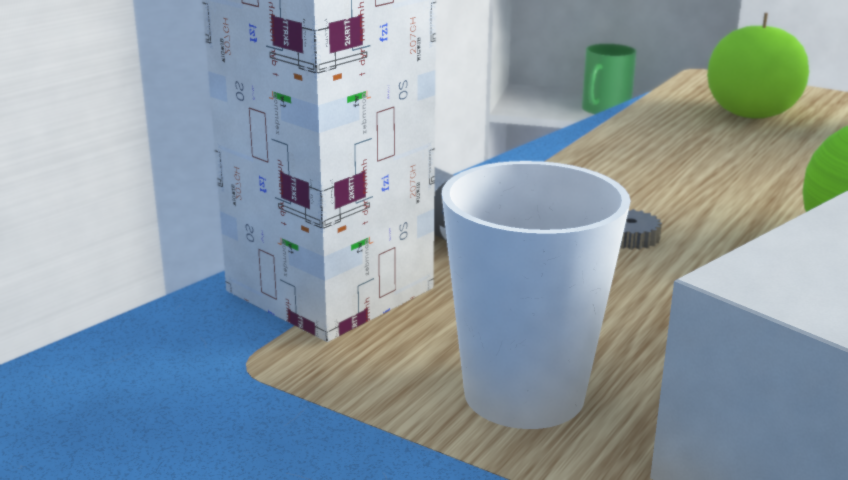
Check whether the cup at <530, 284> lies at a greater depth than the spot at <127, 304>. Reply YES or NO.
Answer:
NO
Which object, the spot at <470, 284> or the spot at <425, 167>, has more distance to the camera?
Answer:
spot at <425, 167>
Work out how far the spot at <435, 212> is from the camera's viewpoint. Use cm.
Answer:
53.6
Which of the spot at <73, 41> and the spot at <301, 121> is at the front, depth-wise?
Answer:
spot at <301, 121>
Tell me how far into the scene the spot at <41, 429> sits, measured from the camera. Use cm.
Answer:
39.9
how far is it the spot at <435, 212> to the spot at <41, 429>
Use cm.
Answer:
22.2
